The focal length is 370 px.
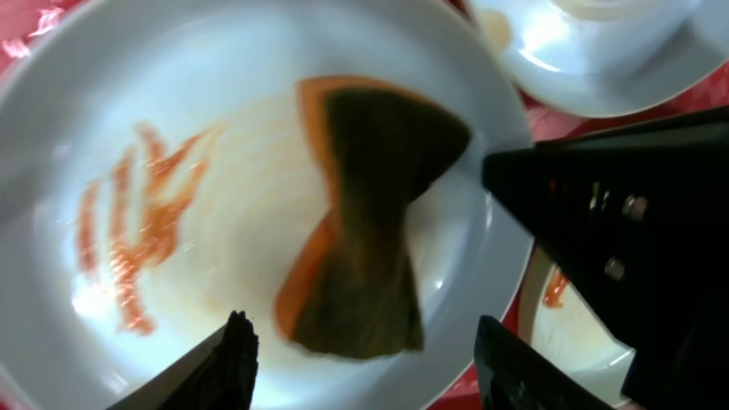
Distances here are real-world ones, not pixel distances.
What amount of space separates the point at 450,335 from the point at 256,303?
0.275 feet

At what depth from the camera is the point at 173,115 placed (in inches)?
4.46

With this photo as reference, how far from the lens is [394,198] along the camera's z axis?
0.145 m

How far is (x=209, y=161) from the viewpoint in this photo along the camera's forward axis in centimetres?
12.1

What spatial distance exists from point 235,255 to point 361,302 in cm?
5.1

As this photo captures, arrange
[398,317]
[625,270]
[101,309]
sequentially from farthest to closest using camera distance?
[398,317], [101,309], [625,270]

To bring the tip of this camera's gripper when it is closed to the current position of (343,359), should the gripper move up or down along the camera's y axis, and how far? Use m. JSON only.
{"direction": "down", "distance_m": 0.032}

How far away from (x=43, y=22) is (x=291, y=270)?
102mm

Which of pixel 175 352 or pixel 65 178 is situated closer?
pixel 65 178

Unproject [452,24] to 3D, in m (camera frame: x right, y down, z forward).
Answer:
(0.029, -0.061, 0.123)

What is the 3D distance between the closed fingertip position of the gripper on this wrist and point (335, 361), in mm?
75

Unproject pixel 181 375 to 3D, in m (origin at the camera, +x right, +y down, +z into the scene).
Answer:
(-0.032, 0.030, 0.064)

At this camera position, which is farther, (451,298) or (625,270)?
(451,298)

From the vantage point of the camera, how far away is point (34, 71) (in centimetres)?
9.5

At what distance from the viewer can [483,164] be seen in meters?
0.152

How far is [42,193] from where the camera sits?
4.18 inches

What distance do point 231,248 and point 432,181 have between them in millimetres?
81

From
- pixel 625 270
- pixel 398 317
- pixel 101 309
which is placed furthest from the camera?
pixel 398 317

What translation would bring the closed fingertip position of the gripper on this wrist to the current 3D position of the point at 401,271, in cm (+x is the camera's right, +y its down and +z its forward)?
(1.6, -0.7, 5.8)

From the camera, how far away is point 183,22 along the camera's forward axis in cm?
10.5

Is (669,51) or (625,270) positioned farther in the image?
(669,51)

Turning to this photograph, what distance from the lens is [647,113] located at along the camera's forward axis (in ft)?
0.597

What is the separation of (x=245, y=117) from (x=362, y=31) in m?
0.048

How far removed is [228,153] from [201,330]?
6.7cm

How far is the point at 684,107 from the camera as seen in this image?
194 millimetres

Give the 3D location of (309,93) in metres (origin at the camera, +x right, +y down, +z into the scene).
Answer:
(-0.019, -0.038, 0.125)

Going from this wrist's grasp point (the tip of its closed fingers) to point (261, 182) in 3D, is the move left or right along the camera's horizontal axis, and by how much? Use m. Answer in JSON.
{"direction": "left", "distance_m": 0.035}
